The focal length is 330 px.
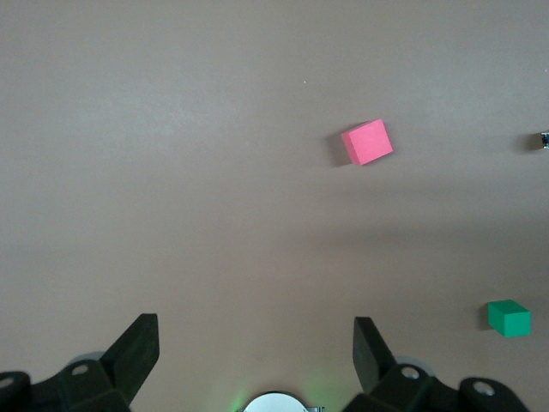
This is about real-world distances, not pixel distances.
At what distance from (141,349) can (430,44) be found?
65.2cm

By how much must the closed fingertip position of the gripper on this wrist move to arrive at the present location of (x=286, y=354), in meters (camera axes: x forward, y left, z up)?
(0.527, -0.031, -0.239)

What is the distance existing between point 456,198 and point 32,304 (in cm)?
86.5

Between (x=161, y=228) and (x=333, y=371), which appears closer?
(x=161, y=228)

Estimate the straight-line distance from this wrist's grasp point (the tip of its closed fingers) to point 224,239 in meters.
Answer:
0.488

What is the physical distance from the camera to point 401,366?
111 millimetres

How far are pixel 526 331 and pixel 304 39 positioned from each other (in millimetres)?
689

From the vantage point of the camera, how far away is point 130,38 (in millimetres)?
573

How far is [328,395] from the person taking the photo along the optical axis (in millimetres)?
712

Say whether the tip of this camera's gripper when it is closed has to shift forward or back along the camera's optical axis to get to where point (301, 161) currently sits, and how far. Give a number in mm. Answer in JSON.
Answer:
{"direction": "forward", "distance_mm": 452}

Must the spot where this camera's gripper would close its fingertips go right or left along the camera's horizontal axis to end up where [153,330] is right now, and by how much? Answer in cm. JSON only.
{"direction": "left", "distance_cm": 4.4}

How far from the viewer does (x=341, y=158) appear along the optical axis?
616 millimetres

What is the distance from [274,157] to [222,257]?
8.63 inches

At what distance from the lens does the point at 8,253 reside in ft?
2.112

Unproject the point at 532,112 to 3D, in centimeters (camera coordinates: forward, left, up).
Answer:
(60.4, -46.7, 17.9)

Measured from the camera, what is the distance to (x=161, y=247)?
645mm

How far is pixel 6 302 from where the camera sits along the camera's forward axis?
0.663 metres

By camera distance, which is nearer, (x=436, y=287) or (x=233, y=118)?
(x=233, y=118)

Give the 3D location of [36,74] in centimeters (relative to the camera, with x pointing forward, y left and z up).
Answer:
(58.2, 42.5, 23.9)

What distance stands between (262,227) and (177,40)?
0.366 meters

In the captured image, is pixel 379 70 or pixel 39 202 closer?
pixel 379 70

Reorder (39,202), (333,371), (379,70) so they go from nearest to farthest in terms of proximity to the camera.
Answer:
(379,70)
(39,202)
(333,371)

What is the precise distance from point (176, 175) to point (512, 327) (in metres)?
0.705

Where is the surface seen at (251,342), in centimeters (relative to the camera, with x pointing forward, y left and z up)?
(68.5, 5.3, -27.3)

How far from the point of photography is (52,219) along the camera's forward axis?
632 millimetres

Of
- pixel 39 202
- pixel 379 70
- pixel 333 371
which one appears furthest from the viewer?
pixel 333 371

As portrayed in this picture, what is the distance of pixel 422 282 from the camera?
0.665 m
